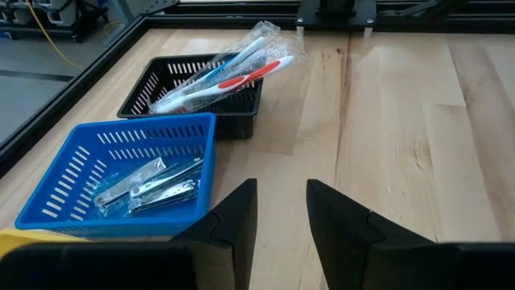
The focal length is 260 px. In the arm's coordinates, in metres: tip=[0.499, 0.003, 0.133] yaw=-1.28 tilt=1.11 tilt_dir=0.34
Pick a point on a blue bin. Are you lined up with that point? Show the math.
Blue bin: at (105, 174)
Spot straight below the gripper: (289, 287)
Gap right in the picture: about -0.198 m
Gap up in the picture: about 0.117 m
Picture right, in the arm's axes = (cos(yaw), sin(yaw)) = (cos(-1.28), sin(-1.28)) = (0.287, -0.958)
Picture up, in the arm's axes = (-sin(yaw), cos(yaw)) = (0.958, 0.287)
Move = gap right * picture right + gap up * picture up = -0.198 * (0.287, -0.958) + 0.117 * (0.958, 0.287) = (0.055, 0.223) m
Goal = tip + move = (0.499, 0.003) + (0.055, 0.223) = (0.554, 0.226) m
Length of the move = sqrt(0.055^2 + 0.223^2) = 0.230 m
Lined up (within 0.02 m)? 0.230 >= 0.02, so no
